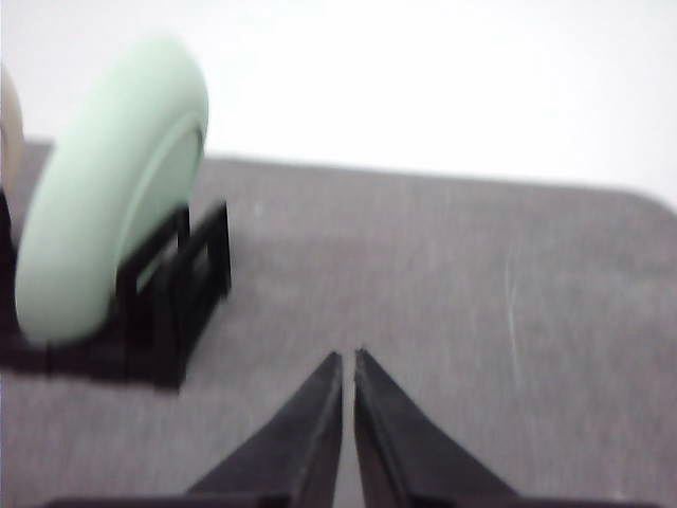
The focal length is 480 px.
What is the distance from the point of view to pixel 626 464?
27.2 centimetres

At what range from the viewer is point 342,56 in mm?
644

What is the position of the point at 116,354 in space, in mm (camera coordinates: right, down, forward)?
(-141, 62, 294)

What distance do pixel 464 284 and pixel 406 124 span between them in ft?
1.068

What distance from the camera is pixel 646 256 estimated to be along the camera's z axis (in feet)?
1.677

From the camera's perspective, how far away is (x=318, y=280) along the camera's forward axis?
42.5cm

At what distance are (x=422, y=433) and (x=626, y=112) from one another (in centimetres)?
71.4

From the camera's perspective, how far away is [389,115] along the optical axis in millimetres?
678

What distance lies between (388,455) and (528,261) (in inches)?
17.42

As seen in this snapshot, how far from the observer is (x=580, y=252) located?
1.677 ft

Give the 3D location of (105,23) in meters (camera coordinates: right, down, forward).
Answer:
(-0.324, -0.306, 0.642)

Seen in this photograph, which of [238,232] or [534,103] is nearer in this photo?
[238,232]

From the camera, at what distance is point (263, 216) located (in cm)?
53.8

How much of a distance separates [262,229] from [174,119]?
0.249m

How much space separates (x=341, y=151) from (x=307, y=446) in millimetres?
654

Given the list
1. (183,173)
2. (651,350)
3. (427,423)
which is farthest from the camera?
(651,350)

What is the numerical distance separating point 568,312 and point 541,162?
35.5 cm

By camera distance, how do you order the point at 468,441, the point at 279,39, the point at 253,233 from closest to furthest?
the point at 468,441
the point at 253,233
the point at 279,39

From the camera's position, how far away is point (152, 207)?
0.992ft

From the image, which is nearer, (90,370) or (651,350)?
(90,370)

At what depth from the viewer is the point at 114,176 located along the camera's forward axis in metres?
0.232

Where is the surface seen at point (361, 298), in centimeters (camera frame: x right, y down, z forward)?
(1.1, 3.9, 40.4)

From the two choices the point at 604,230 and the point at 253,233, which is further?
the point at 604,230
